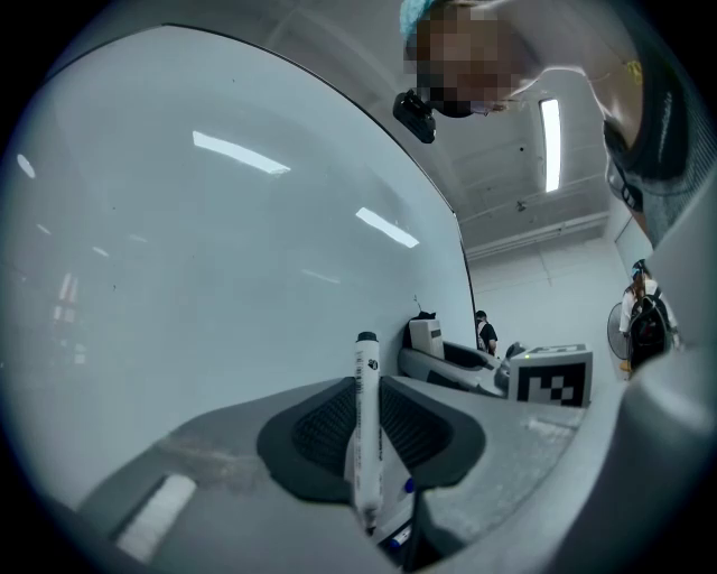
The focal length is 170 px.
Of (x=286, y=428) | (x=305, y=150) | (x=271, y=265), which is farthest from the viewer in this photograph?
(x=305, y=150)

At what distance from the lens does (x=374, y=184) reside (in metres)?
0.237

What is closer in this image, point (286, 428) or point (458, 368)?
point (286, 428)

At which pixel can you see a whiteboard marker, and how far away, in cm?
(366, 427), 9.0 cm

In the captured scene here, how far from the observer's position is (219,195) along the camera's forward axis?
93 mm

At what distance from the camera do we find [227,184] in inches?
3.86

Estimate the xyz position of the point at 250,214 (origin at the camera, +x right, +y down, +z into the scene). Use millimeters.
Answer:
(-84, -57, 110)

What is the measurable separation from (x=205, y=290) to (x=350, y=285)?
0.121m

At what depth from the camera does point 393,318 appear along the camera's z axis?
0.683 feet

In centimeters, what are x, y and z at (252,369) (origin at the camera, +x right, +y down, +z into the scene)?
(-7.2, 5.3, 9.5)

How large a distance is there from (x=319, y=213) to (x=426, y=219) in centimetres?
29.7

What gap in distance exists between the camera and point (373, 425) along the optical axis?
0.090m

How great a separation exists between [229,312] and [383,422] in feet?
0.401

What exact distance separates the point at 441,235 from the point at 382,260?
303mm

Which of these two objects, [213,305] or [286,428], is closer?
[286,428]

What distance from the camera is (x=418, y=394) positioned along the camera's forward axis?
74 mm

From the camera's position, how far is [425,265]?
30.4 centimetres

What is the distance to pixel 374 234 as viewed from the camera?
0.212 m
